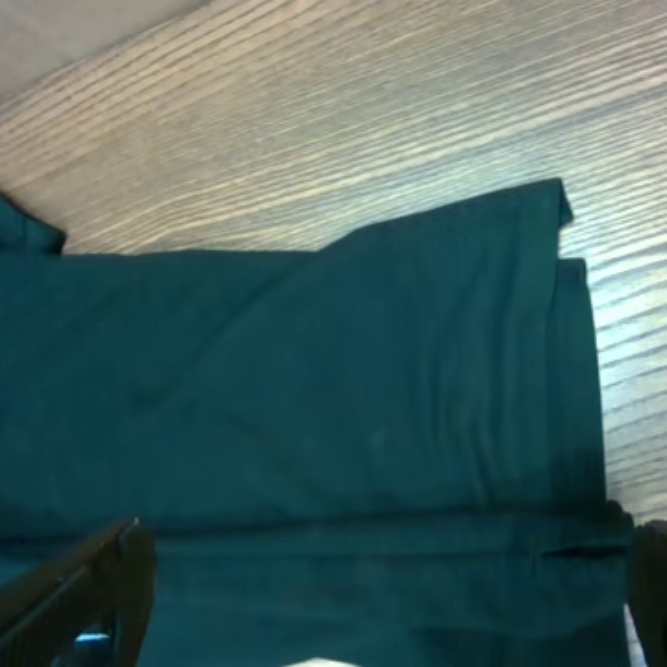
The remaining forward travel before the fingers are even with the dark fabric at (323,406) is 224mm.
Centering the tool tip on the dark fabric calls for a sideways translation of 39mm left.
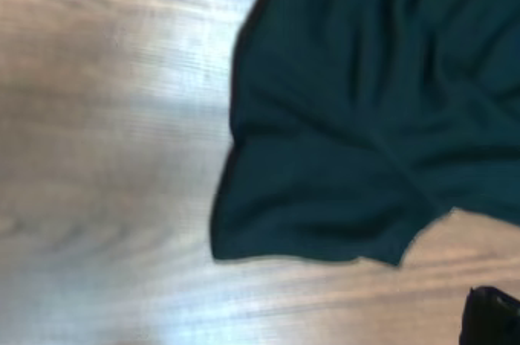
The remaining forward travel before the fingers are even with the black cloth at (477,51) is 286mm.
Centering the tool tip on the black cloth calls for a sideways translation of 185mm right.
